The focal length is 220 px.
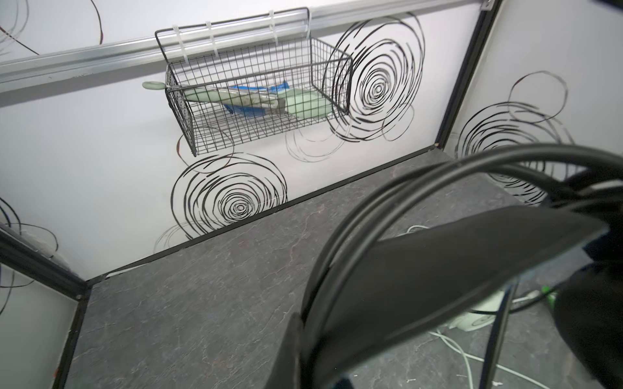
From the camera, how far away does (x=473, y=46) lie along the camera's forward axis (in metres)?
0.62

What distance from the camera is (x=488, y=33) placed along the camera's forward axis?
60.0 centimetres

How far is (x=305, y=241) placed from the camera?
0.57 metres

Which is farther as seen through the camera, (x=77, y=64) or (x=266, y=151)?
(x=266, y=151)

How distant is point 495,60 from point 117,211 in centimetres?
105.7

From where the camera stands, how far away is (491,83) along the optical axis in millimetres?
635

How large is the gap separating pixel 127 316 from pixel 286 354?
597 millimetres

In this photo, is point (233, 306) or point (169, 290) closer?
point (233, 306)

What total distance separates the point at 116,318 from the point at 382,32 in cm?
85.8

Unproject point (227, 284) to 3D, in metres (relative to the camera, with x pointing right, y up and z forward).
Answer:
(-0.191, -0.190, 0.508)

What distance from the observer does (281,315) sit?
451 mm

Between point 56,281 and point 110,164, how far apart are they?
30.4cm

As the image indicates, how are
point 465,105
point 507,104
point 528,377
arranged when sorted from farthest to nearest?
point 465,105 → point 507,104 → point 528,377

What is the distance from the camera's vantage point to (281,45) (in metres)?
0.42

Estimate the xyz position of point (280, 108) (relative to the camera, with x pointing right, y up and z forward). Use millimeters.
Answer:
(-43, 127, 330)

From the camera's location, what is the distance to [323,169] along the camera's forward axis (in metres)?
0.70

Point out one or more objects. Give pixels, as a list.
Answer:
- headband (438, 269)

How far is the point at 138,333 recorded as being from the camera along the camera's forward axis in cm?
45.1
